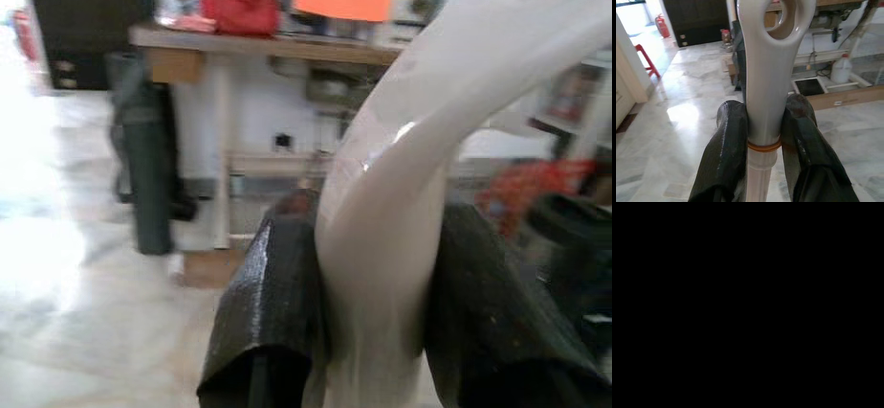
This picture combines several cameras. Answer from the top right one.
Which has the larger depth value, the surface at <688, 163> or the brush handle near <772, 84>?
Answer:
The surface at <688, 163>.
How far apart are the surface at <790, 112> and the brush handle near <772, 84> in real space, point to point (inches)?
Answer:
0.8 in.
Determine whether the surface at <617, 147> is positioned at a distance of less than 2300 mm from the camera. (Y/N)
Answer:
Y.
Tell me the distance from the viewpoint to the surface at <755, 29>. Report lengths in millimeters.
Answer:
62 mm.
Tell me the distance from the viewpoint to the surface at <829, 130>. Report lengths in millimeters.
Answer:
1057 mm.
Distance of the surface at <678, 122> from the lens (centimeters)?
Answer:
126.6 cm.
